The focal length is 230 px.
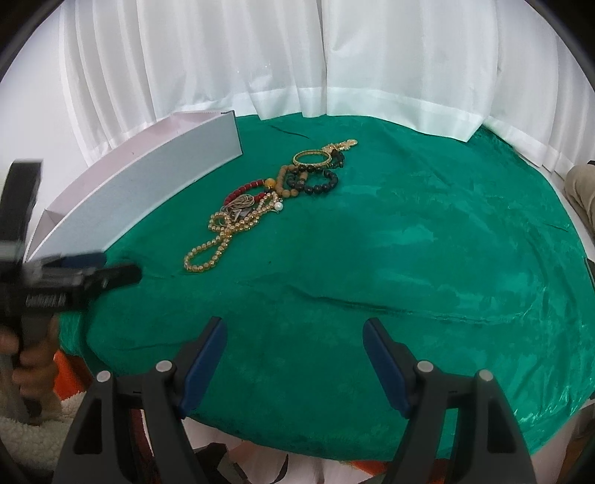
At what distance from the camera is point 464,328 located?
158mm

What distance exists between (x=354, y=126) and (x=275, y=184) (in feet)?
1.02

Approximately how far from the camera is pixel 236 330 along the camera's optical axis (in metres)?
0.19

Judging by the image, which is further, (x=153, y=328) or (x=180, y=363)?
(x=153, y=328)

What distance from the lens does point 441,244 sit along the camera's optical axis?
0.732 ft

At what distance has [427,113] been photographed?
1.362ft

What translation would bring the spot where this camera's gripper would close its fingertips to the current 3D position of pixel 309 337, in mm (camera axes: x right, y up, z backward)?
(12, -30, -50)

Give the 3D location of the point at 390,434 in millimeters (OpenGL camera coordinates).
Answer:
(71, -131, -118)

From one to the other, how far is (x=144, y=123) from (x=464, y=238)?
1.15 metres

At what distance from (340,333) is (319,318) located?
2.2 cm

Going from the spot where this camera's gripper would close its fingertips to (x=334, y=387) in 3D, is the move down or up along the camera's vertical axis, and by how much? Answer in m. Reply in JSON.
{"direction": "down", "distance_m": 0.062}

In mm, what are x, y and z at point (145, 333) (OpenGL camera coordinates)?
(-153, -80, -191)

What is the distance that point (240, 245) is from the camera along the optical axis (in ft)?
0.85

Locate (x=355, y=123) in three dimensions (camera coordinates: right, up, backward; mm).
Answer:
(154, 330, -485)

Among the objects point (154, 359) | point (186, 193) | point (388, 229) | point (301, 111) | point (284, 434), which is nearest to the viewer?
point (284, 434)

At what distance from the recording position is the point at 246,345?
17.9cm

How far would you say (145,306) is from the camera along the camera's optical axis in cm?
21.2

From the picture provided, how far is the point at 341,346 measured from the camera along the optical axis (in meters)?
0.17

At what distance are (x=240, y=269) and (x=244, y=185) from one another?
161mm

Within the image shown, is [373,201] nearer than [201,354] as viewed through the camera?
No

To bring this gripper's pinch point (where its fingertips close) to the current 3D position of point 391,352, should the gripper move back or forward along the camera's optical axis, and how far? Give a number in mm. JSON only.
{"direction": "back", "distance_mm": 49}

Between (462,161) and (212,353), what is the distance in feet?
1.73

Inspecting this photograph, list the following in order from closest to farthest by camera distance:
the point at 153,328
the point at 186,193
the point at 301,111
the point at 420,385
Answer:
the point at 420,385 < the point at 153,328 < the point at 186,193 < the point at 301,111

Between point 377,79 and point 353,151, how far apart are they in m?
0.29

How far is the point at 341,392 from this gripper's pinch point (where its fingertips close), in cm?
7.6

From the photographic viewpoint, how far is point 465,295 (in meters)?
0.18

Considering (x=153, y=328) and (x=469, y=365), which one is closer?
(x=469, y=365)
